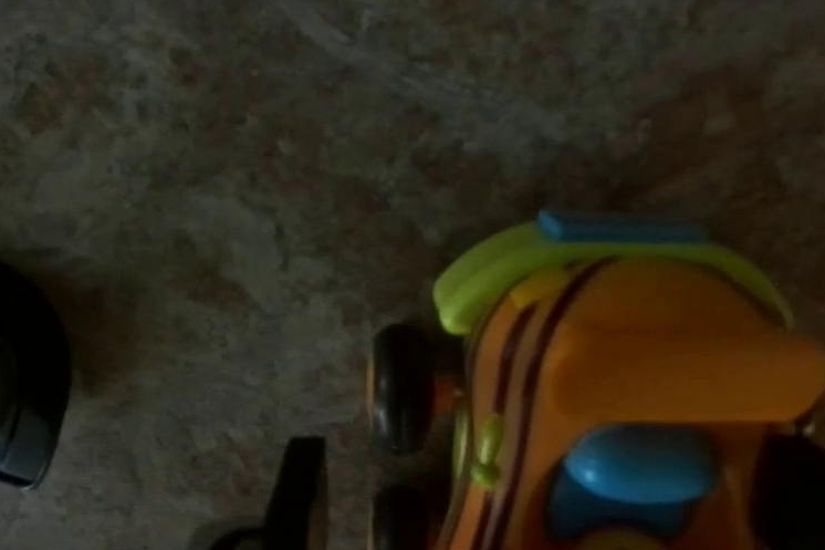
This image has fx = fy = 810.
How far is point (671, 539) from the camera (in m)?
0.146
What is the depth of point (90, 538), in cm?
20.7
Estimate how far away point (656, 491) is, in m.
0.139
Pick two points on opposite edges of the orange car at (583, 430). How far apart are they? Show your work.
True span ≈ 8.2 cm
Edges: (376, 435), (798, 425)
Span in pixels = √((798 − 376)² + (435 − 425)²) = 422 px
